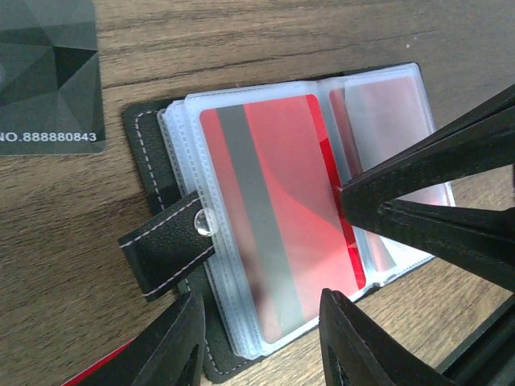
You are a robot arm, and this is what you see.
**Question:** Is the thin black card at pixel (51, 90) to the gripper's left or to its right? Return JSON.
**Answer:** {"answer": "left"}

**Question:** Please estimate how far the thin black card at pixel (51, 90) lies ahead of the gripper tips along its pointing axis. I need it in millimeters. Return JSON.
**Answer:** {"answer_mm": 33}

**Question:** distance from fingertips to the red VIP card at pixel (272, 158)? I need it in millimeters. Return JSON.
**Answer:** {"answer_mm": 54}

